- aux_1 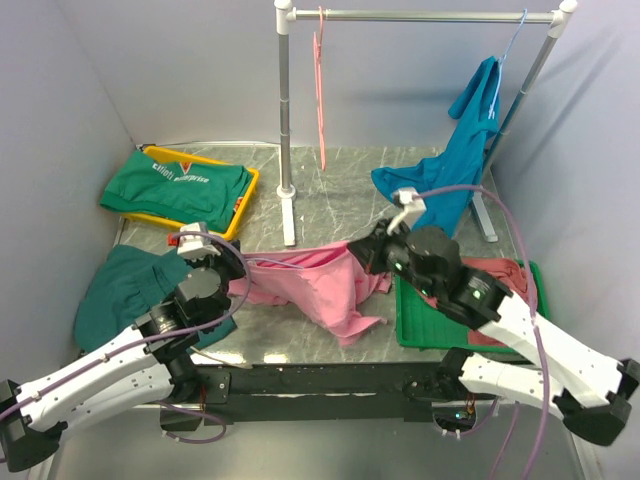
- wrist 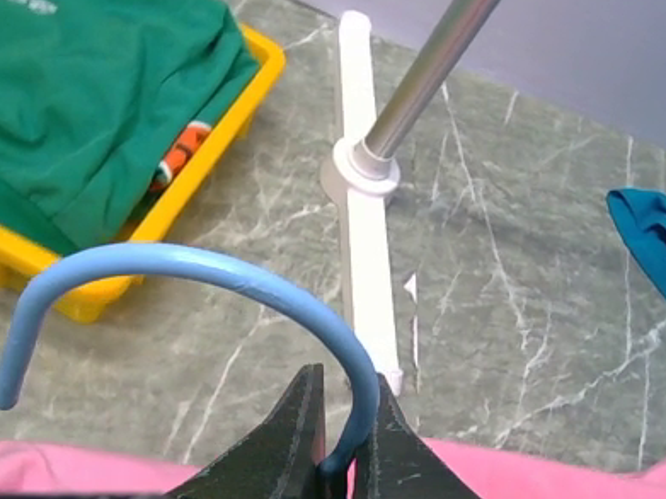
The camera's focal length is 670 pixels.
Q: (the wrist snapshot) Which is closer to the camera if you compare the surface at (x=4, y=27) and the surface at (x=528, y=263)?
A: the surface at (x=4, y=27)
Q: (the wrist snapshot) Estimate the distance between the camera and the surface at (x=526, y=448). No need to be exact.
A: 44 centimeters
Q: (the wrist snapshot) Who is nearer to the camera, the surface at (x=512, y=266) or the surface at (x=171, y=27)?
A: the surface at (x=171, y=27)
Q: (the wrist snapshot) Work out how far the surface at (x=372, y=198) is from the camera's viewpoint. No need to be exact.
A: 49 centimeters
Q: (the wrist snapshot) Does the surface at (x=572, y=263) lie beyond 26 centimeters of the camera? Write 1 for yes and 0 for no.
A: 1
